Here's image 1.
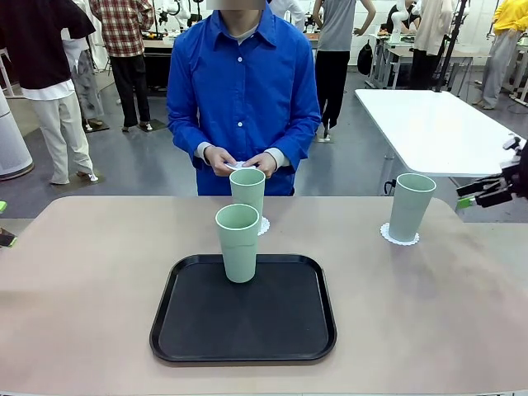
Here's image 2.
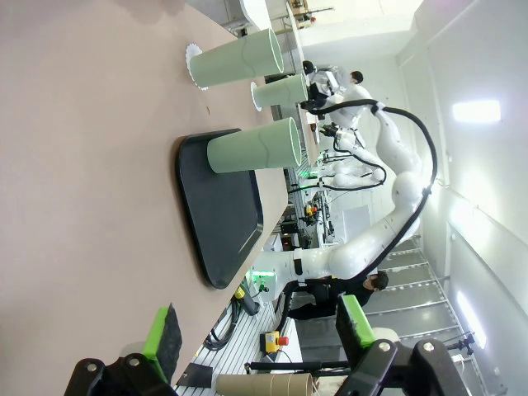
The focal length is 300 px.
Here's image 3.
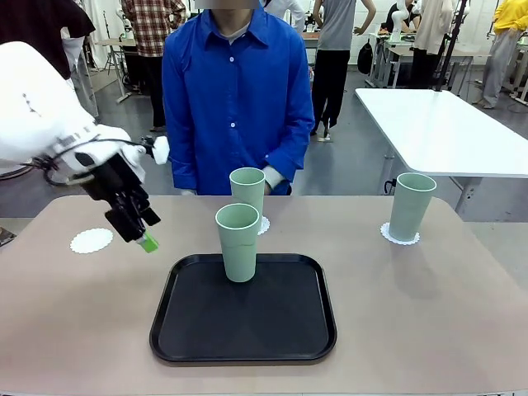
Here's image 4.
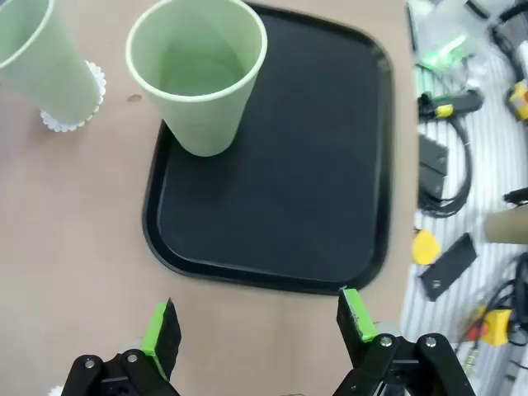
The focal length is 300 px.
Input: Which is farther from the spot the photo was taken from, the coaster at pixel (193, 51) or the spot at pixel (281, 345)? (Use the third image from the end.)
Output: spot at pixel (281, 345)
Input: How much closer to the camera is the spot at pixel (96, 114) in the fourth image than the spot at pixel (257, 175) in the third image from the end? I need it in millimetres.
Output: 510
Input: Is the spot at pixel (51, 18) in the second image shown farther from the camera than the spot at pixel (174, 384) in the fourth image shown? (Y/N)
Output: N.
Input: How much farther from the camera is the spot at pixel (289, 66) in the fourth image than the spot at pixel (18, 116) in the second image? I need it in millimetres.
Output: 153
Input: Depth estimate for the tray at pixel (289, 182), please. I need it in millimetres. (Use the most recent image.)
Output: 318
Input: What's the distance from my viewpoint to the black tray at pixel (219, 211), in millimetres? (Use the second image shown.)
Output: 550
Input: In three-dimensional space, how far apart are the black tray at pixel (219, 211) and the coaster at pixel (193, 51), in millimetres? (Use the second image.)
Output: 313
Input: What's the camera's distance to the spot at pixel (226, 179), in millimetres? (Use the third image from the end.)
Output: 603
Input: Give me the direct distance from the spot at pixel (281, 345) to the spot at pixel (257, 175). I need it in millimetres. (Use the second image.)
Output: 681
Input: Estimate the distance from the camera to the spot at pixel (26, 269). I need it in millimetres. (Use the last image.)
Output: 267
